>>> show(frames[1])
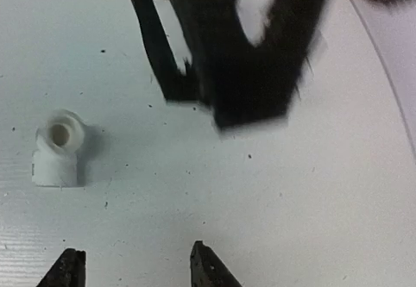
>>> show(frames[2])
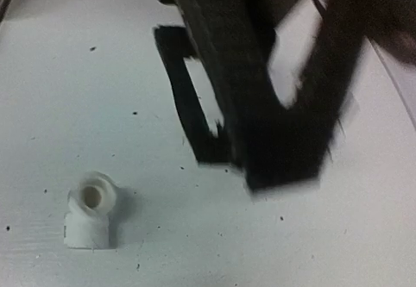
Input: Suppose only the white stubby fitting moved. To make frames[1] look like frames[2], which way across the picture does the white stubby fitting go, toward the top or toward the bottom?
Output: toward the bottom
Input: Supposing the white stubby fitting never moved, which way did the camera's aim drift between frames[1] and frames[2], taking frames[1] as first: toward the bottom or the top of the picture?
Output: the top
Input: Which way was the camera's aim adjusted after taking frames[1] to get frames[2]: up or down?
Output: up
